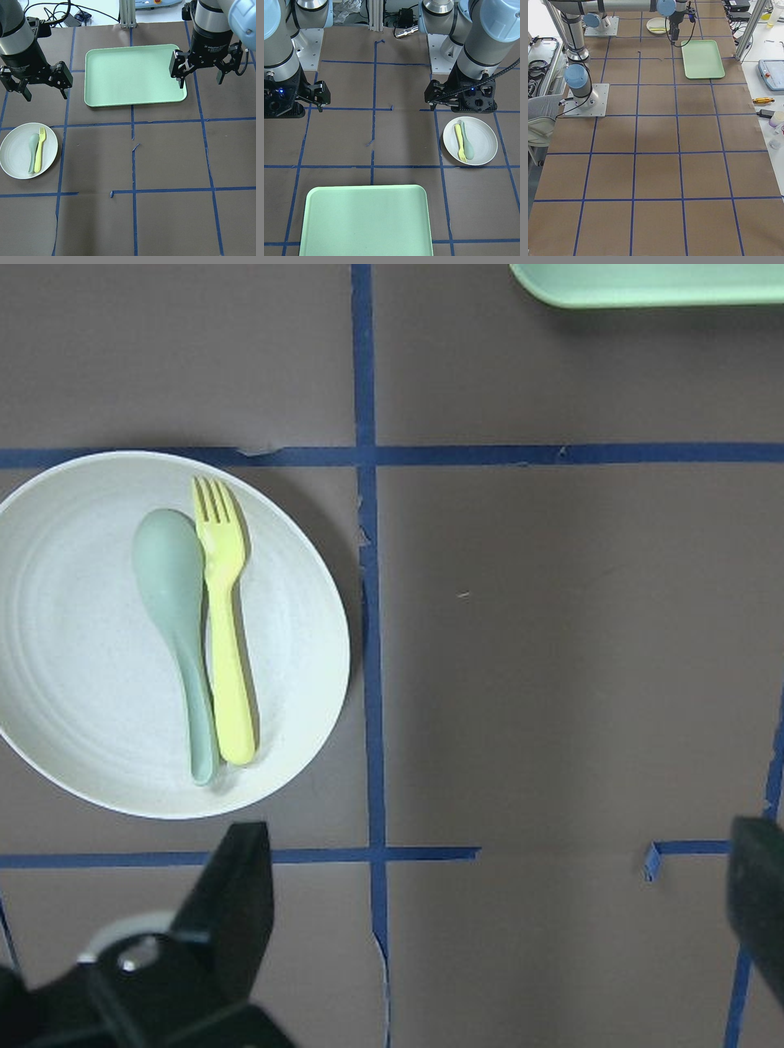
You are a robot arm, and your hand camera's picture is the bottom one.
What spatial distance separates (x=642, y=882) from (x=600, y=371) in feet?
1.00

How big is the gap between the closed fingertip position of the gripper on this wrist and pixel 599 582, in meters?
0.28

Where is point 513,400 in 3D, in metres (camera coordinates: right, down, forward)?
(0.061, -0.128, 0.379)

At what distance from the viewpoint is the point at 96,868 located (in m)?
0.48

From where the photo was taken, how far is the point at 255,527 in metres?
0.40

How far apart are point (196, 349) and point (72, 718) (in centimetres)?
21.2

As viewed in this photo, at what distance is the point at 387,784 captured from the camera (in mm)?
455

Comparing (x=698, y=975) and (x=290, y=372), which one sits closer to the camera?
(x=290, y=372)

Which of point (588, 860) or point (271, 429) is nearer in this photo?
point (271, 429)

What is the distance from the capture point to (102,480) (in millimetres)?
397

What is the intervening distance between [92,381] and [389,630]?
0.19 meters

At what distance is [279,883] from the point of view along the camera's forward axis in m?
0.48

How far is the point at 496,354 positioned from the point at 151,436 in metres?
0.18

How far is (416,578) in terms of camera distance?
1.354ft

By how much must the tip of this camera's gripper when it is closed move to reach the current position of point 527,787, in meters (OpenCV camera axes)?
(0.058, 0.040, 0.293)

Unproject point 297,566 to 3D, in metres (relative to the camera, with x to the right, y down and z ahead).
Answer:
(-0.050, -0.047, 0.405)

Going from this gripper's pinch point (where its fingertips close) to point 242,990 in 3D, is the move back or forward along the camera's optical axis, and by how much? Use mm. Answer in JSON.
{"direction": "back", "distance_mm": 33}

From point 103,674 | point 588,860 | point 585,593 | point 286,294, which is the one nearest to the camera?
point 286,294

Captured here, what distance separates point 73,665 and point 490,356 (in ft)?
0.91

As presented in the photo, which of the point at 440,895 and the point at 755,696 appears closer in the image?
the point at 755,696

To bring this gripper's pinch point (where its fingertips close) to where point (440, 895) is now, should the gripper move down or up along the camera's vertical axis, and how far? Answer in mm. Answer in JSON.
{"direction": "down", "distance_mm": 112}

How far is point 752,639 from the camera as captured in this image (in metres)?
0.42

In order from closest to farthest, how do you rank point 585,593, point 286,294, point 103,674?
1. point 286,294
2. point 585,593
3. point 103,674

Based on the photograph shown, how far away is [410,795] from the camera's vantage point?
457mm

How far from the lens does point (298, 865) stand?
0.48 metres

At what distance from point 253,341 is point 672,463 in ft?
0.72

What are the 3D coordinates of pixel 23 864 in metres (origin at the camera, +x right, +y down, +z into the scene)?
(-0.225, 0.127, 0.483)
